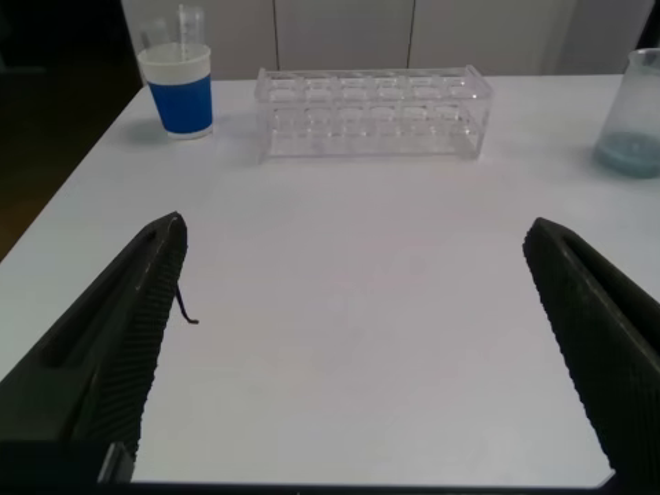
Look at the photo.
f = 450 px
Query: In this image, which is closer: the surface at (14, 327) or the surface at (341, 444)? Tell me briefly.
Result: The closer one is the surface at (341, 444).
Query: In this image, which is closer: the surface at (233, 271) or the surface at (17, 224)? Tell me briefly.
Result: The closer one is the surface at (233, 271).
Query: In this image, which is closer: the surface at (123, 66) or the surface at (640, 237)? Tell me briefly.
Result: The closer one is the surface at (640, 237).
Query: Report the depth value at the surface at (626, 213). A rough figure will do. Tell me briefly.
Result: Depth: 41 cm.
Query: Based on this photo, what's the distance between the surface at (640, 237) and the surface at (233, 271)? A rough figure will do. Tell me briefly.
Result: Close to 35 cm.
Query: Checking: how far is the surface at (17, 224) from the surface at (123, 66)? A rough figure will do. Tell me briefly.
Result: About 163 cm, straight-line.
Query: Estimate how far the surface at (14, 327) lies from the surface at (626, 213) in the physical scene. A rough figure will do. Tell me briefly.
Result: Just about 52 cm.
